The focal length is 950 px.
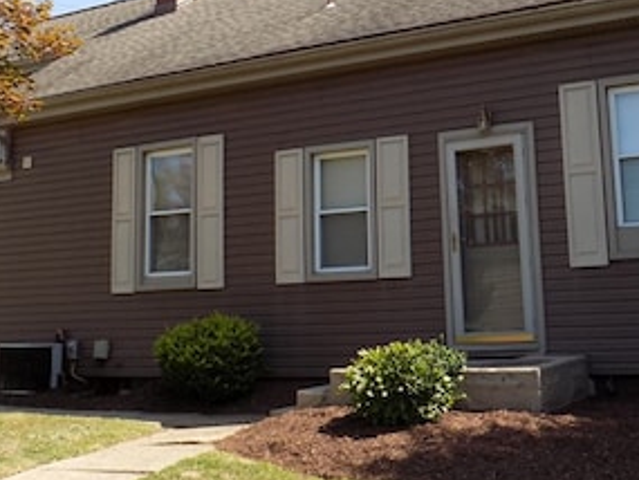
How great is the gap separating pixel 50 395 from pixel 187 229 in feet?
8.50

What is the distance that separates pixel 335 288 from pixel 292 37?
9.90ft

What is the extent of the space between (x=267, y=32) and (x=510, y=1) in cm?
330

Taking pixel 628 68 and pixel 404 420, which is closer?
pixel 404 420

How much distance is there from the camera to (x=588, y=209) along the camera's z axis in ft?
29.8

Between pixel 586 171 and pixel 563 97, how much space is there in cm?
78

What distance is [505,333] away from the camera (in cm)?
963

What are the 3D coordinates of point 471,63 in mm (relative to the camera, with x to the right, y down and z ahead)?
(1608, -1855, 9864)

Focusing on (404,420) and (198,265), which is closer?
(404,420)

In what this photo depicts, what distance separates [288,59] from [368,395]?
460cm

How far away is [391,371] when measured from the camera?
24.2ft

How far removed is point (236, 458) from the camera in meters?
7.01

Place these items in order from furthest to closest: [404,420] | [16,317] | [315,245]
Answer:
1. [16,317]
2. [315,245]
3. [404,420]

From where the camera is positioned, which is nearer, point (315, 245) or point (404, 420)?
point (404, 420)

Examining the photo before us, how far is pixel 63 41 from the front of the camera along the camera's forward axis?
9497mm

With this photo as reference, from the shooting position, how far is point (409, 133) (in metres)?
10.2

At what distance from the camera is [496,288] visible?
9.73 meters

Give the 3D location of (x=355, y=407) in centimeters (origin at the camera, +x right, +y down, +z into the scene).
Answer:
(28, 128, 756)

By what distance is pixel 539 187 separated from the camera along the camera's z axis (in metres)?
9.37

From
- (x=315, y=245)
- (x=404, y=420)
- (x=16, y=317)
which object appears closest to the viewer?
(x=404, y=420)

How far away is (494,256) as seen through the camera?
9.73 metres

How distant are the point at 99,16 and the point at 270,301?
7.54 metres

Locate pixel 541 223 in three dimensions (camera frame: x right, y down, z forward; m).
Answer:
(2.19, -0.17, 9.36)
